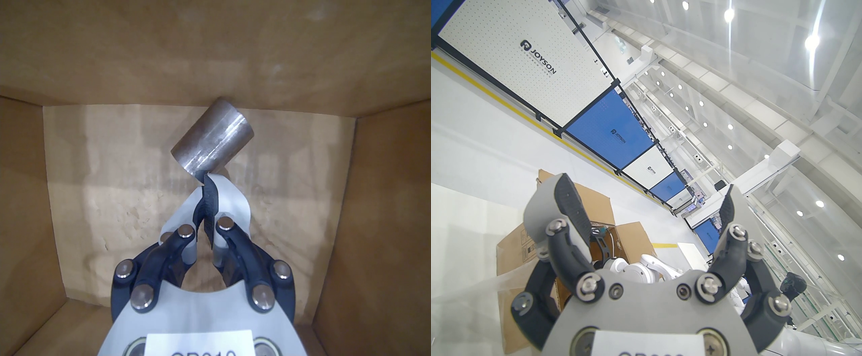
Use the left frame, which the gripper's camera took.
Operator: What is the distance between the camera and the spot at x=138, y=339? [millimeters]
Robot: The depth is 56 millimeters.
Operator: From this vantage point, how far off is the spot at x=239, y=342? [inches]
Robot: About 2.1 inches from the camera.
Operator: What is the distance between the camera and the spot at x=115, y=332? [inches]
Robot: About 2.2 inches.
